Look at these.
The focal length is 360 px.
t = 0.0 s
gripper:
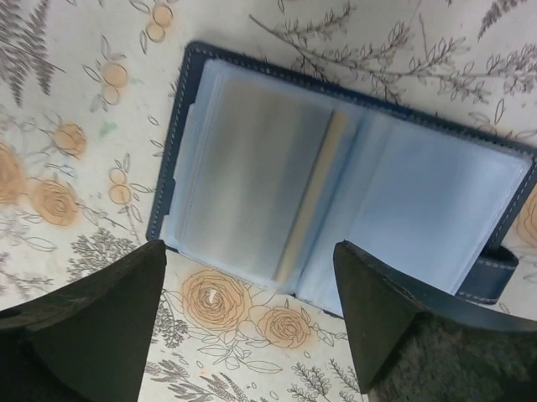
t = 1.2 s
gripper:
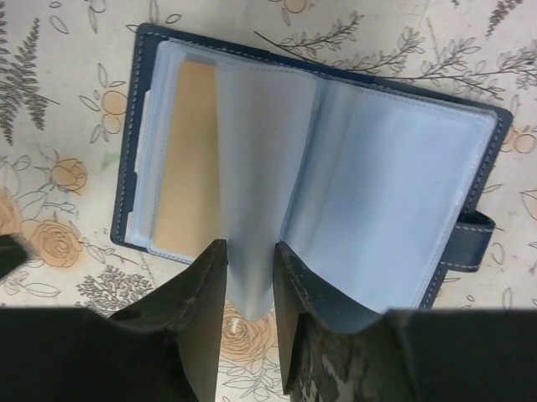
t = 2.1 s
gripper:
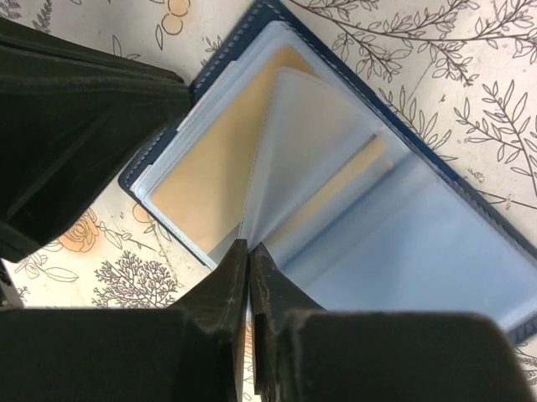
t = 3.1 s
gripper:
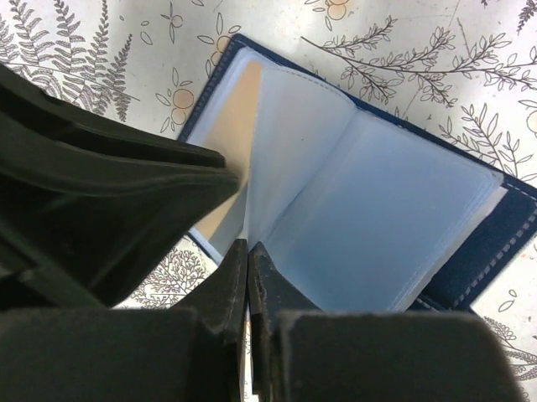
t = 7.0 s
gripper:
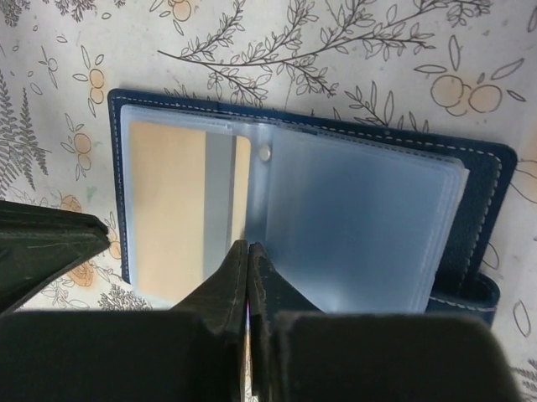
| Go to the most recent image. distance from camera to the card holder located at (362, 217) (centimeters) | 12 |
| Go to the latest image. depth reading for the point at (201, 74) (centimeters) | 15 |
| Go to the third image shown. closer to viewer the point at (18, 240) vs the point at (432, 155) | point at (18, 240) |
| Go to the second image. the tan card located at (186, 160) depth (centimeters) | 16 |
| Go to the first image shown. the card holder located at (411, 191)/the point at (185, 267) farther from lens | point at (185, 267) |
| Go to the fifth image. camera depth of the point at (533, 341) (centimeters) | 12 |
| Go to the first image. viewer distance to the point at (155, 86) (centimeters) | 17 |
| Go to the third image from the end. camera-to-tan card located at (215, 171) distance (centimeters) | 16 |
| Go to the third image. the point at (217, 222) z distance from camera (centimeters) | 16 |
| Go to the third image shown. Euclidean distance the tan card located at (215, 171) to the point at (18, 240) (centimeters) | 8 |
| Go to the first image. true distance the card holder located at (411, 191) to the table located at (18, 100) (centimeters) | 20 |
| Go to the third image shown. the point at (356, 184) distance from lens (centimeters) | 15 |
